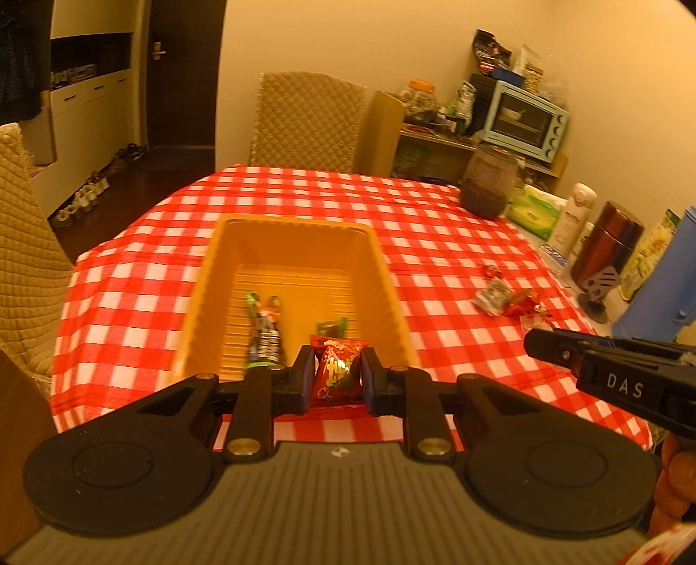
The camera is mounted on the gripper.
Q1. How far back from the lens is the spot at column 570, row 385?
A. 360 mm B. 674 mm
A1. A

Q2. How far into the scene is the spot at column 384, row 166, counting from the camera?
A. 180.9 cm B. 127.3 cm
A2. B

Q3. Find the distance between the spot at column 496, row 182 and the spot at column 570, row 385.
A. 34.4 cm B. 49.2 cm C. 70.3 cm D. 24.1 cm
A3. B

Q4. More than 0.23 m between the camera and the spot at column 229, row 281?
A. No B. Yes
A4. B

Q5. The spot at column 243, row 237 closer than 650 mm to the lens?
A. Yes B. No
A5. A

